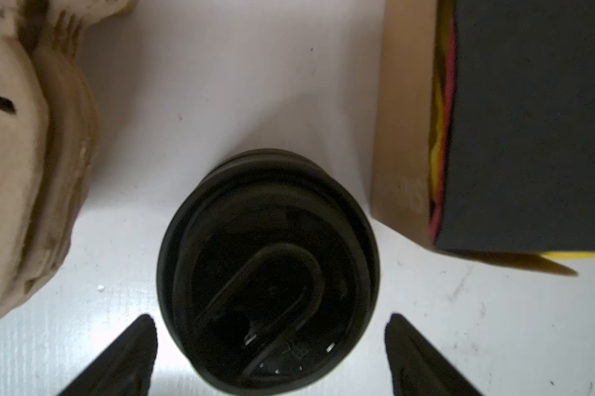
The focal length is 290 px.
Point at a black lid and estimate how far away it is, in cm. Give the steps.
Position in the image: (237, 229)
Opposite edges: (188, 198), (345, 355)
Apparent size = sqrt((345 - 188)^2 + (355 - 198)^2) = 222 px
True size ≈ 7.8 cm
Distance from the camera = focal length * true size / apparent size = 290 * 7.8 / 222 = 10.2 cm
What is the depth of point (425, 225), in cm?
10.3
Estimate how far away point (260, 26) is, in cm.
15.1
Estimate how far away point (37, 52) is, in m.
0.09
